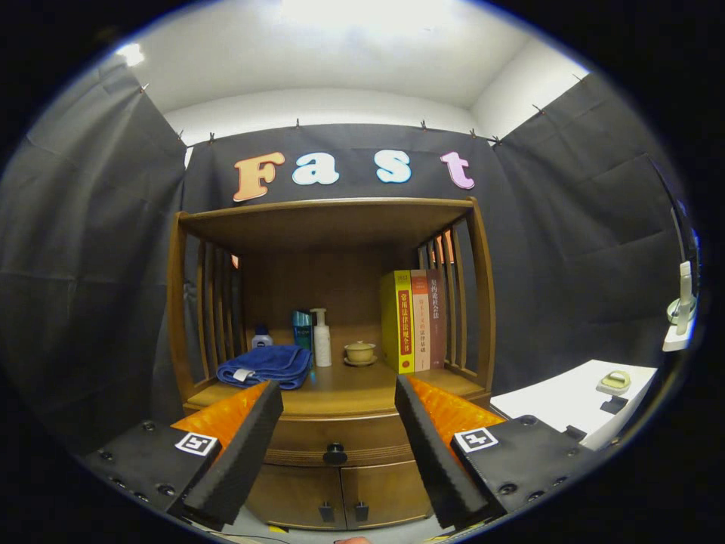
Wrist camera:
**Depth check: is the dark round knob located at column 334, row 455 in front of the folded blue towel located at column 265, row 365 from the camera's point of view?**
Yes

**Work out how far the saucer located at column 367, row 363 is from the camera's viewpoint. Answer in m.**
Around 0.643m

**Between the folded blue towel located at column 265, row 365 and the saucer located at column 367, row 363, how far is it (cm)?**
Around 29.3cm

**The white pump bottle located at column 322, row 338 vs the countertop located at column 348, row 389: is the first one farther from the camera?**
Yes

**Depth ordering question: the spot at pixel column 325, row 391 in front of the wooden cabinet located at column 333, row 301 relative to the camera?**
Yes

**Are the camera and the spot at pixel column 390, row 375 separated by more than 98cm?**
No

